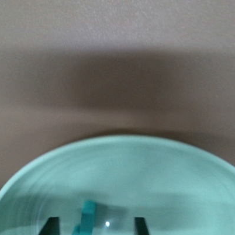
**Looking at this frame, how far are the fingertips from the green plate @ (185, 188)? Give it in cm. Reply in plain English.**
Measured from the fingertips, the green plate @ (185, 188) is 7 centimeters away.

